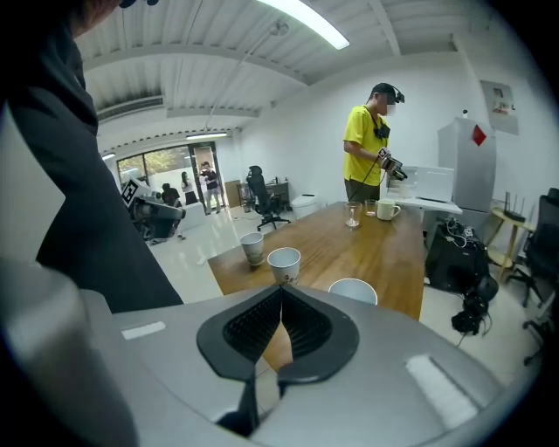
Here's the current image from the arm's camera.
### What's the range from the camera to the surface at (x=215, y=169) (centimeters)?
It's 461.1 cm away.

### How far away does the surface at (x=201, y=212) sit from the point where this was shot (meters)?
It's 3.357 m away.

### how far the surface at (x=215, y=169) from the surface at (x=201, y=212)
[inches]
Roughly 85.6 in in a straight line.

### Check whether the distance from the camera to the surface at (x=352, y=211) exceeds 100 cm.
No

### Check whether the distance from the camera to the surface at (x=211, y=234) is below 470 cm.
Yes

